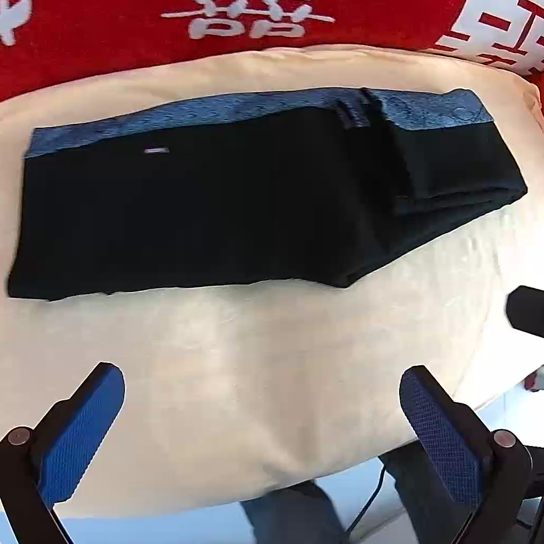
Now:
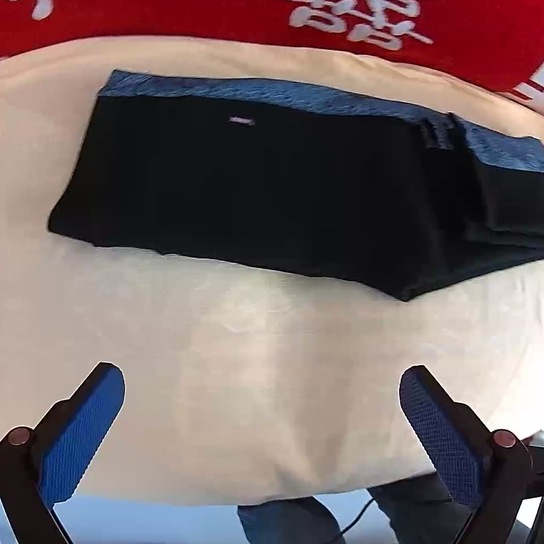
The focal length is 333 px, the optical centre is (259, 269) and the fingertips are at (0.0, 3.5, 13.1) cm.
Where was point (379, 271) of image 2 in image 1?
[315, 263]
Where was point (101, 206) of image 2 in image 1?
[51, 261]
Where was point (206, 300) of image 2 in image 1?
[158, 327]
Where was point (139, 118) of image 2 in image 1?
[63, 172]
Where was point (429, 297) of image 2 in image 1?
[371, 277]
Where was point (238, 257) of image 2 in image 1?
[179, 281]
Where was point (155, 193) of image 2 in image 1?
[92, 240]
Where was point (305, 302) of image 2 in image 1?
[249, 309]
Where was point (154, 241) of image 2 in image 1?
[102, 283]
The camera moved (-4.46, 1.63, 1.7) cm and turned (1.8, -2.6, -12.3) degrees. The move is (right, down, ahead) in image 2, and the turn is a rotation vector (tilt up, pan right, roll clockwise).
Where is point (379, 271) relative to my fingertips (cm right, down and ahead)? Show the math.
Same point in image 1: (315, 263)
Lens distortion: too large to triangulate
Depth ≈ 27.7 cm
Right of the camera ≈ 10.5 cm
Down from the camera ≈ 0.2 cm
Offset = (right, down, depth) − fingertips = (10.5, 0.2, 27.7) − (0.0, 3.5, 13.1) = (10.5, -3.3, 14.6) cm
Would the fingertips close on that exact spot? no
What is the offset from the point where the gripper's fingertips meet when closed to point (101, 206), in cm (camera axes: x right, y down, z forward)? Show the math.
Same point in image 1: (51, 261)
Lens distortion: too large to triangulate
Depth ≈ 25.4 cm
Right of the camera ≈ -13.3 cm
Down from the camera ≈ -5.3 cm
Offset = (right, down, depth) − fingertips = (-13.3, -5.3, 25.4) − (0.0, 3.5, 13.1) = (-13.3, -8.8, 12.3) cm
Would the fingertips close on that exact spot? no
